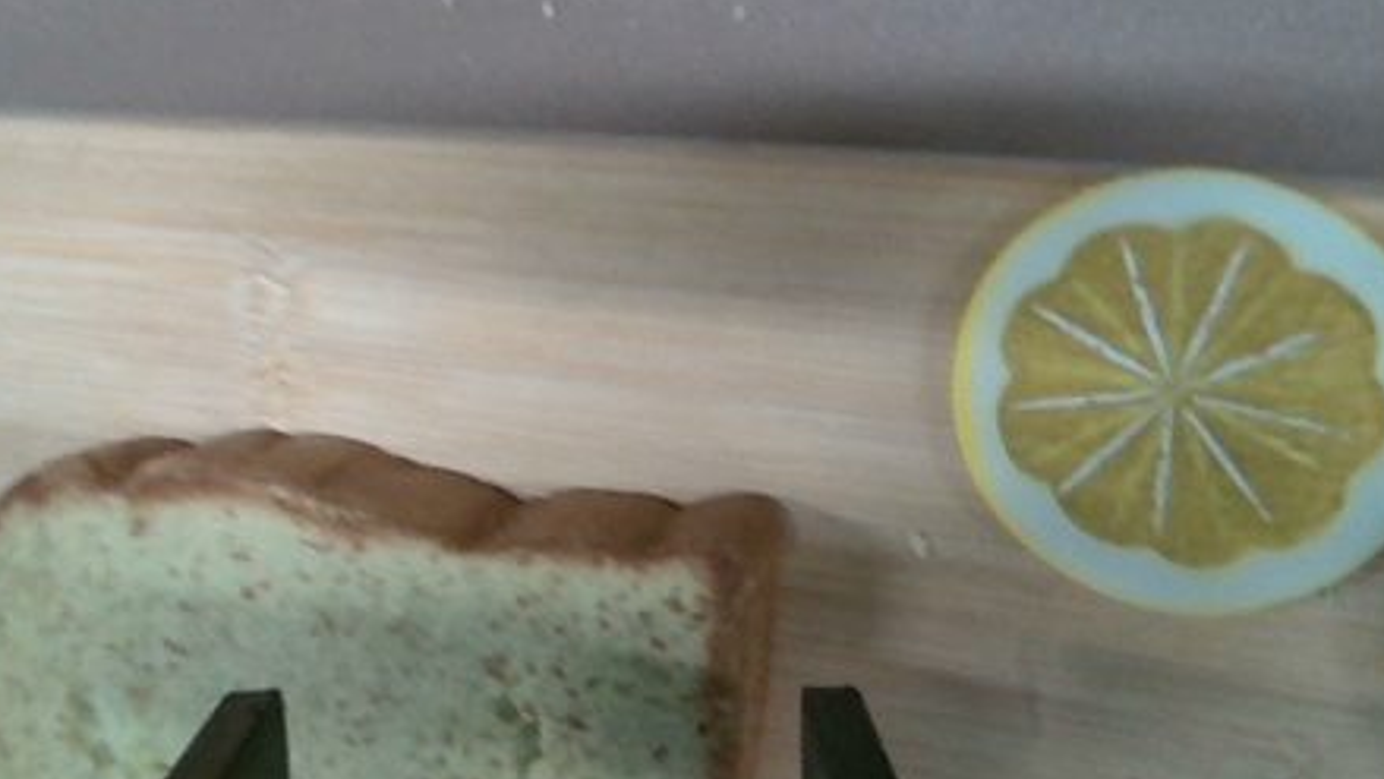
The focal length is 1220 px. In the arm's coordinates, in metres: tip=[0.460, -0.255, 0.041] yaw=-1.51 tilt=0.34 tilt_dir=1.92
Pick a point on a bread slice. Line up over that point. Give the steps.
Bread slice: pixel (524, 679)
Going straight down, the gripper lands at: (576, 687)
Gap right in the image ≈ -0.008 m
Gap up in the image ≈ -0.001 m
Image right, in the arm's axes = (cos(yaw), sin(yaw)) = (cos(-1.51), sin(-1.51)) = (0.061, -0.998)
Image up, in the arm's axes = (-sin(yaw), cos(yaw)) = (0.998, 0.061)
Move = gap right × image right + gap up × image up = -0.008 × (0.061, -0.998) + (-0.001) × (0.998, 0.061) = (-0.001, 0.008) m
New position = tip + move = (0.460, -0.255) + (-0.001, 0.008) = (0.459, -0.247) m
Distance to move = √((-0.001)² + 0.008²) = 0.008 m
Lined up already (within 0.02 m)? 0.008 < 0.02, so yes
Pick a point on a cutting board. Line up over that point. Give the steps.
Cutting board: pixel (531, 313)
Going straight down, the gripper lands at: (576, 687)
Gap right in the image ≈ -0.014 m
Gap up in the image ≈ 0.050 m
Image right, in the arm's axes = (cos(yaw), sin(yaw)) = (cos(-1.51), sin(-1.51)) = (0.061, -0.998)
Image up, in the arm's axes = (-sin(yaw), cos(yaw)) = (0.998, 0.061)
Move = gap right × image right + gap up × image up = -0.014 × (0.061, -0.998) + 0.050 × (0.998, 0.061) = (0.049, 0.017) m
New position = tip + move = (0.460, -0.255) + (0.049, 0.017) = (0.509, -0.238) m
Distance to move = √(0.049² + 0.017²) = 0.052 m
Lined up already (within 0.02 m)? 0.052 ≥ 0.02, so no
